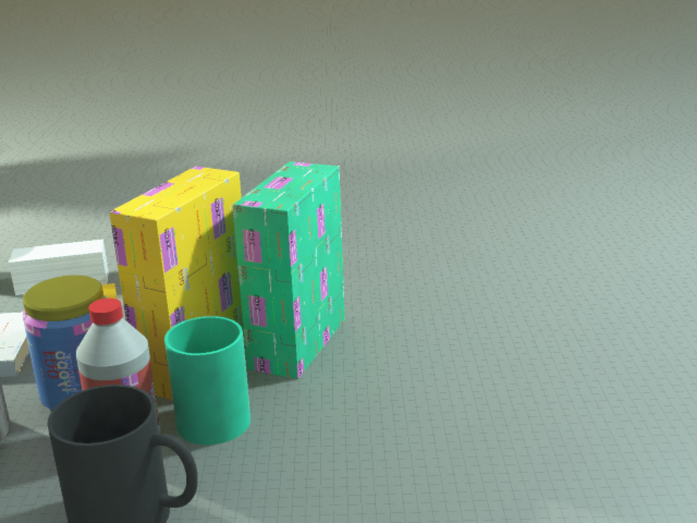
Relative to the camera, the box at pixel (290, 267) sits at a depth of 92 centimeters.
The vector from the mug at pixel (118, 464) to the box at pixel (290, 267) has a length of 29 centimeters.
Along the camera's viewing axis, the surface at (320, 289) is 101 centimeters out.
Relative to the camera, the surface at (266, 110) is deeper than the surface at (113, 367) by 119 centimeters.
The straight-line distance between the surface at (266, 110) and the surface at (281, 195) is 111 centimeters.
